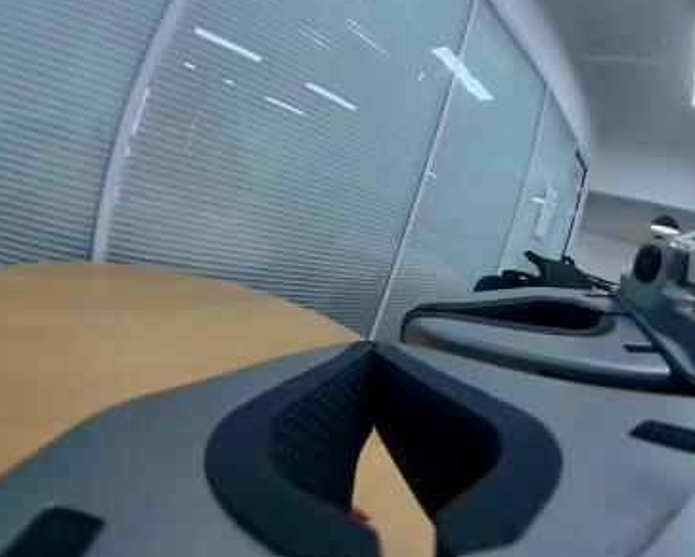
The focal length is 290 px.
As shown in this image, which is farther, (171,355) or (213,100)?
(213,100)

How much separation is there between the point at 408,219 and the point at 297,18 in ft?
2.981

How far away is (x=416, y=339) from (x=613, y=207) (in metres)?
4.659

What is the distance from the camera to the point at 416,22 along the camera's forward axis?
2.771 ft

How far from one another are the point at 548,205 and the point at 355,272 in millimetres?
2040

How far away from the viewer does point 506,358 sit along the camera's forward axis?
9.7 centimetres

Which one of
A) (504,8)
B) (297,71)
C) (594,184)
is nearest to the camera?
(297,71)

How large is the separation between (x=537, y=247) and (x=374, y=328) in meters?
1.815

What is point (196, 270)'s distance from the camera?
2.828ft

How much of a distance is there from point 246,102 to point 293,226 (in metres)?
0.432

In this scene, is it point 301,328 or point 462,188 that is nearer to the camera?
point 301,328

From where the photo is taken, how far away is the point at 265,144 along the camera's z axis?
80.4 cm

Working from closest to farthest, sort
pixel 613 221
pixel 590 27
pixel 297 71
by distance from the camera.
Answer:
pixel 297 71
pixel 590 27
pixel 613 221

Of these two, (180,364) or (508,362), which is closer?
(508,362)

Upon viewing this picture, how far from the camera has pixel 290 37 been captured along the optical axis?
2.225ft

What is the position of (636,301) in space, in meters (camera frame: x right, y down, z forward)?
(0.134, 0.020, 0.103)

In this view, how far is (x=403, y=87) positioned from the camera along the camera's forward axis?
3.130 ft

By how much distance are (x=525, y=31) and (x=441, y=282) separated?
1.676 meters

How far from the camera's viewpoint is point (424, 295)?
152.9cm

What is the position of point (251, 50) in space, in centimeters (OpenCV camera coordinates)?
(-29.5, -63.4, 64.9)

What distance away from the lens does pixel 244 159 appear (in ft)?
2.602

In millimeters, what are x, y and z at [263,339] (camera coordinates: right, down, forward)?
(-186, 139, 654)

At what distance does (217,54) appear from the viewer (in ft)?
2.005
